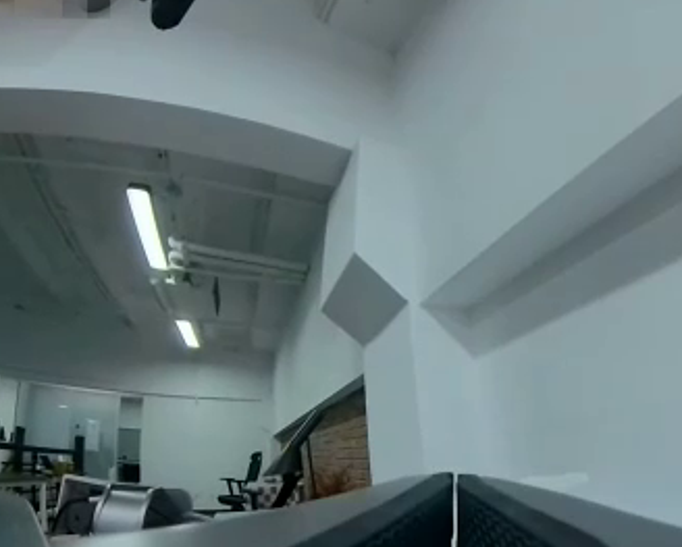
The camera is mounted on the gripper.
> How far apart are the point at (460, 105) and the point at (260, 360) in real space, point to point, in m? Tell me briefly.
Best guess: 5.51 m.
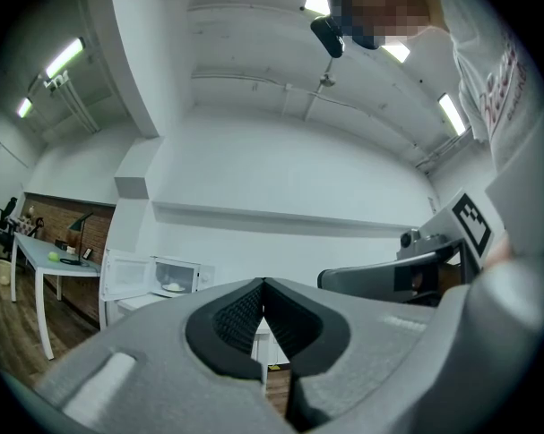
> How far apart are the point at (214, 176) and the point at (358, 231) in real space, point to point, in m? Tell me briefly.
Best guess: 1.71 m.
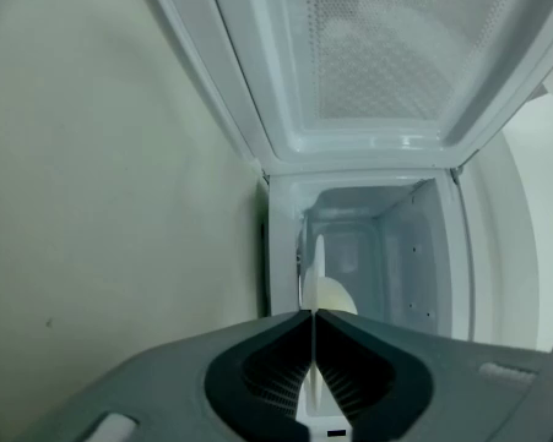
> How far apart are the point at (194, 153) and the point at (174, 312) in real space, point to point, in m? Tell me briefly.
Best guess: 0.10 m.
